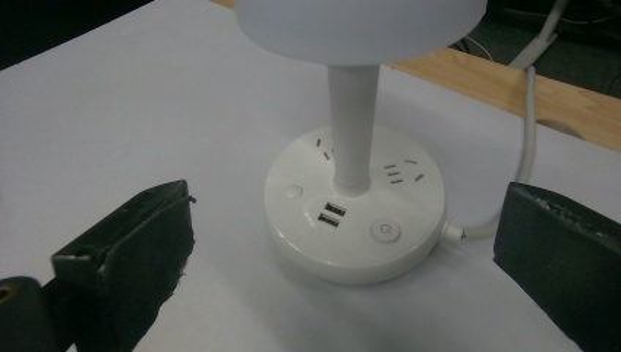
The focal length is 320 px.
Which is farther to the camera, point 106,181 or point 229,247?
point 106,181

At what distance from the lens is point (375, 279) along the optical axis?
0.581ft

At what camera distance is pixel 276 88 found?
32.3cm

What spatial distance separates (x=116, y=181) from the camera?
0.873 feet

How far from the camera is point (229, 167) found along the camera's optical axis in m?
0.263

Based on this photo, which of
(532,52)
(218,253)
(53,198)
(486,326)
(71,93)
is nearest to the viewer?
(486,326)

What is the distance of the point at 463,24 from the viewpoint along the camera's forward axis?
0.099 metres

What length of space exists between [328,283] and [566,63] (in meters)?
1.820

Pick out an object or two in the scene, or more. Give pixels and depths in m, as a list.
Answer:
- shade (359, 25): 0.091 m
- stem (353, 128): 0.158 m
- smaller round button (293, 192): 0.205 m
- power button (384, 232): 0.180 m

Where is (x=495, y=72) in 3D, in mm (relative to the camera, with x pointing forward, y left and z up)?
(342, -201, 111)

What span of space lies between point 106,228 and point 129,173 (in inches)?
9.22

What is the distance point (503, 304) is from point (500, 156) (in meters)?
0.116

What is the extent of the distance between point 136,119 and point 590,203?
1.254 feet

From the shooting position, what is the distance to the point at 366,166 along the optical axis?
0.185 m

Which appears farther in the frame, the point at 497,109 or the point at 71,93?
the point at 71,93

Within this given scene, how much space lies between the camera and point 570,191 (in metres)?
0.221

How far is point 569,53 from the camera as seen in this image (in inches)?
59.15

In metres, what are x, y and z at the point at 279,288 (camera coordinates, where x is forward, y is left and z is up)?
(0.198, 0.019, -0.070)
